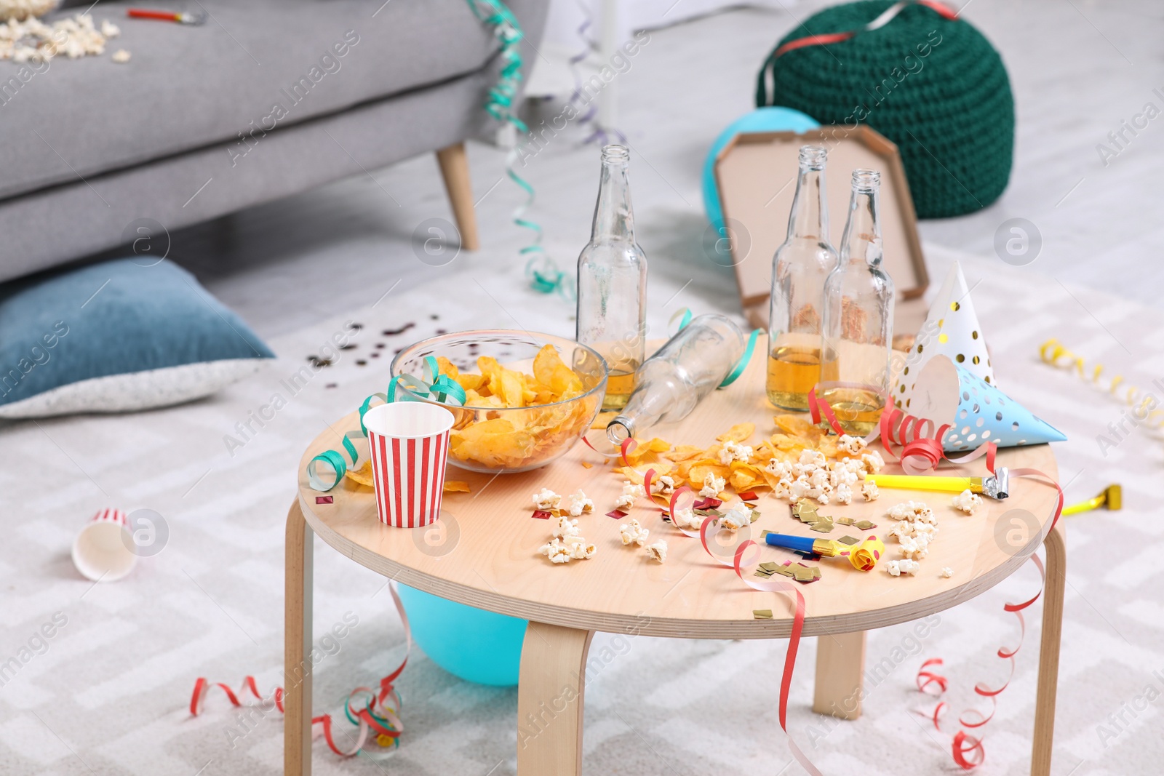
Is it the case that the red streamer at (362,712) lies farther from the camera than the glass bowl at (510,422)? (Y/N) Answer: Y.
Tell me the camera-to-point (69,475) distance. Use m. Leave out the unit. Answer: 2.15
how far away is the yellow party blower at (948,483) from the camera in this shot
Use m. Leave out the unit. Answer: 1.44
